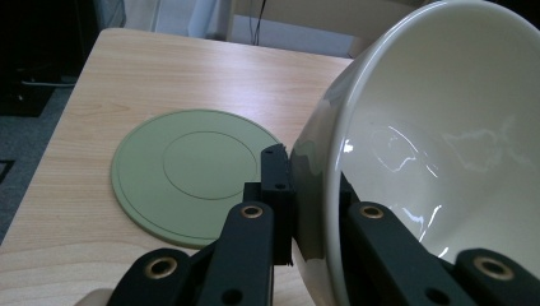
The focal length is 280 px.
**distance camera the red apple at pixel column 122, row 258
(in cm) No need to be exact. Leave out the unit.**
Red apple not visible

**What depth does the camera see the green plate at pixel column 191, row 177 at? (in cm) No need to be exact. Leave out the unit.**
23

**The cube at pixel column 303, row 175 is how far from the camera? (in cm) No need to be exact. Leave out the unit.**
Not in this picture

